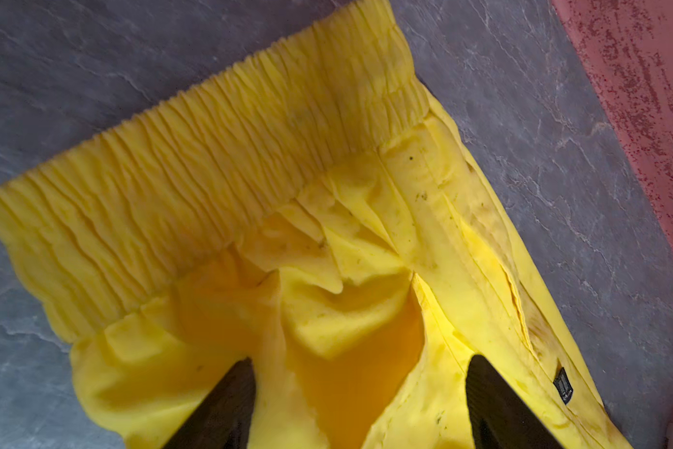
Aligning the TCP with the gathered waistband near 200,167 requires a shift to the left.
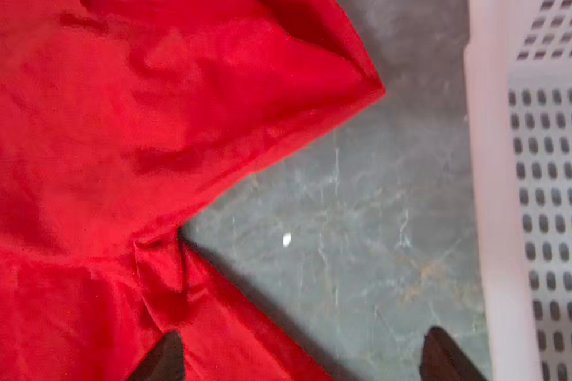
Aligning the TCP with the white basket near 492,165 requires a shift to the right.
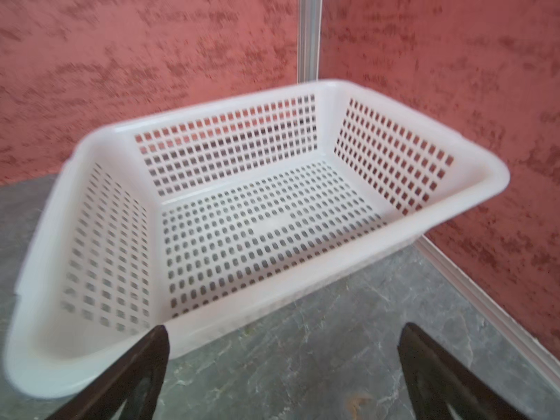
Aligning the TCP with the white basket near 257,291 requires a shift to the left.
